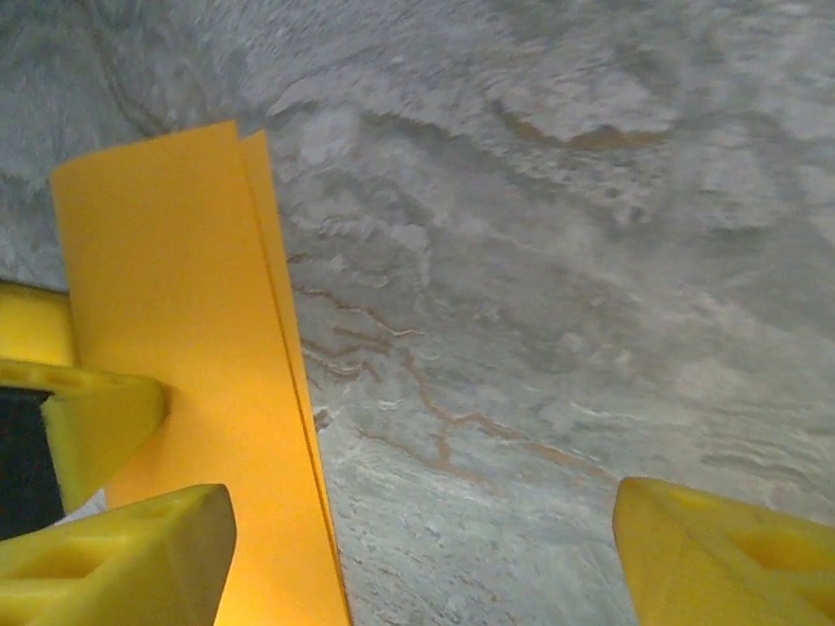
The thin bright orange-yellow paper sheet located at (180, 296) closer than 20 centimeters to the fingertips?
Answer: yes
